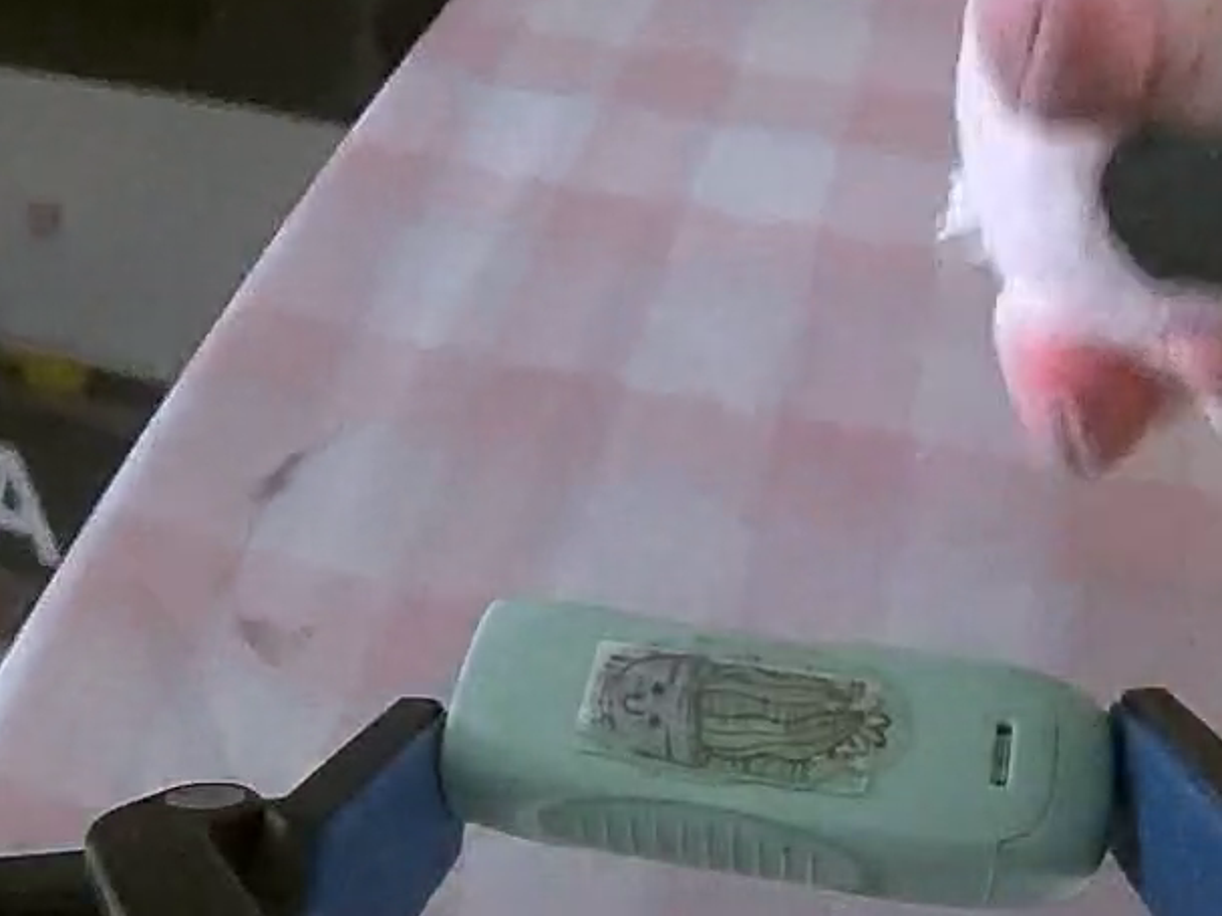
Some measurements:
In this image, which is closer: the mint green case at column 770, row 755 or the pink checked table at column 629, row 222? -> The mint green case.
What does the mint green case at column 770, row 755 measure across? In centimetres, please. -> Around 2.2 centimetres.
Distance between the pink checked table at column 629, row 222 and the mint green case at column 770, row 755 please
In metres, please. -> Around 0.187 metres.
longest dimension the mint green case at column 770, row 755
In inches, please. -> Around 2.4 inches.
